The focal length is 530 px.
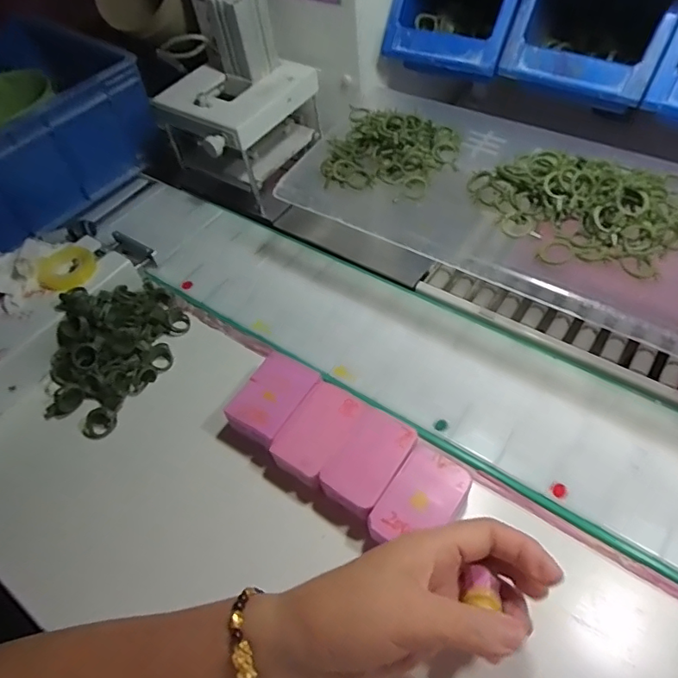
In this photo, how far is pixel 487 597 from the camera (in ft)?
0.942

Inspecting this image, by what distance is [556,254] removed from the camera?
371 millimetres

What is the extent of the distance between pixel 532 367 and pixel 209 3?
1.508ft

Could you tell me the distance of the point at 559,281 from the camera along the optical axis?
1.225ft

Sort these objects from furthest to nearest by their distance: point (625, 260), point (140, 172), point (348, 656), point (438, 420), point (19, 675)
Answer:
1. point (140, 172)
2. point (438, 420)
3. point (625, 260)
4. point (19, 675)
5. point (348, 656)

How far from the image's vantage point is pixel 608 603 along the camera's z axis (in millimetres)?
325

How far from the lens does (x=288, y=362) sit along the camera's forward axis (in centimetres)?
42.9

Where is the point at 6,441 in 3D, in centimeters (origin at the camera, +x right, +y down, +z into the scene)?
(-27.9, 8.6, 44.2)

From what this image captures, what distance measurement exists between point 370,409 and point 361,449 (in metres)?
0.034

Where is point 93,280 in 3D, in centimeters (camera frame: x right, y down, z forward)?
(-22.4, -5.3, 48.2)

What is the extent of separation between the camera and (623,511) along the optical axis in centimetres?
35.6

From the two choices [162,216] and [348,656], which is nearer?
[348,656]

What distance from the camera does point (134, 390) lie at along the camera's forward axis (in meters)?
0.462

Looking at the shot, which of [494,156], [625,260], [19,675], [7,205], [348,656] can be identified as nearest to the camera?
[348,656]

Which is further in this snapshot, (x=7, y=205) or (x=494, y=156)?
(x=7, y=205)

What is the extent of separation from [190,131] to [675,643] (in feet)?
2.020

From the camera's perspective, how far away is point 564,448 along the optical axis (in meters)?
0.387

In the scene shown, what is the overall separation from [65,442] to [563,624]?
394 millimetres

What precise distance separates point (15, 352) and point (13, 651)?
0.242 meters

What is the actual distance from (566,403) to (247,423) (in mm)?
246

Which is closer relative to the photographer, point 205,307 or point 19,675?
point 19,675

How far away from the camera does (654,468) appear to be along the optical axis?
1.207 feet

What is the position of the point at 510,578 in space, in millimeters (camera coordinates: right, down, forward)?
(97, 135, 297)
